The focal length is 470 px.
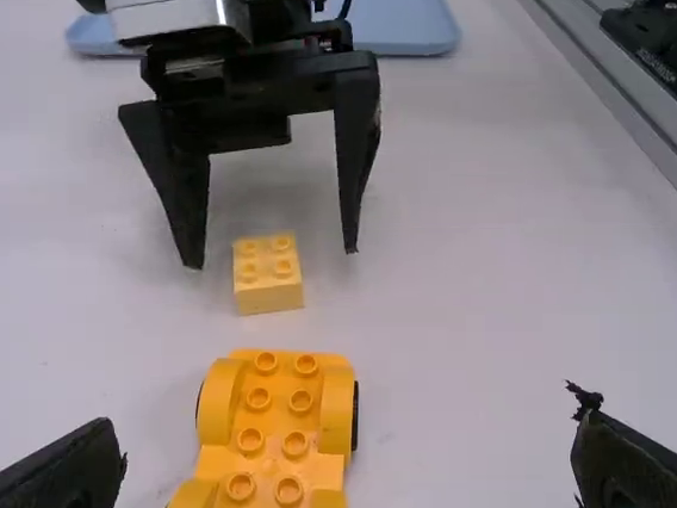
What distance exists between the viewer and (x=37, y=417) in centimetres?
19.2

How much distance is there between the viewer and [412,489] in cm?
17.3

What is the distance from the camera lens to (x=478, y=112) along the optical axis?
379 mm

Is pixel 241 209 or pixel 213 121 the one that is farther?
pixel 241 209

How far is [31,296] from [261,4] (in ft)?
0.60

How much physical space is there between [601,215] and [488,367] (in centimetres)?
14.6

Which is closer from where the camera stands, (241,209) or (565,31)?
(241,209)

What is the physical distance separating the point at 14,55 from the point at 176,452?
0.45 meters

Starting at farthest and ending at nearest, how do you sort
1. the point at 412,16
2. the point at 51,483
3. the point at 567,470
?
1. the point at 412,16
2. the point at 567,470
3. the point at 51,483

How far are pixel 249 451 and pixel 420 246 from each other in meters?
0.15

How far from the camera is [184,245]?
22.2cm

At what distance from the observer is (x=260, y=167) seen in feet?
1.05

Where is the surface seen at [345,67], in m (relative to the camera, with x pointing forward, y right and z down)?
(0.206, 0.003, -0.082)

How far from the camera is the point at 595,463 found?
0.09 meters

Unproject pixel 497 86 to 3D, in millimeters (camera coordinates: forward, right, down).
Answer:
(412, 140, -148)

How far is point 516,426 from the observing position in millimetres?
191

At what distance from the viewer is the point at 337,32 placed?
8.48 inches

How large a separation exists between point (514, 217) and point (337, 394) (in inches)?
7.03

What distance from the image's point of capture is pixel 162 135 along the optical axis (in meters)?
0.21

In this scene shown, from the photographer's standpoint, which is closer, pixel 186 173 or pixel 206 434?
pixel 206 434

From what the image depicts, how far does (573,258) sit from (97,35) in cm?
47.9

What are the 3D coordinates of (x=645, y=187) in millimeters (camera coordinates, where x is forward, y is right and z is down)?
(311, 207, -45)

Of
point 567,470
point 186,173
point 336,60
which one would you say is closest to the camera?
point 567,470
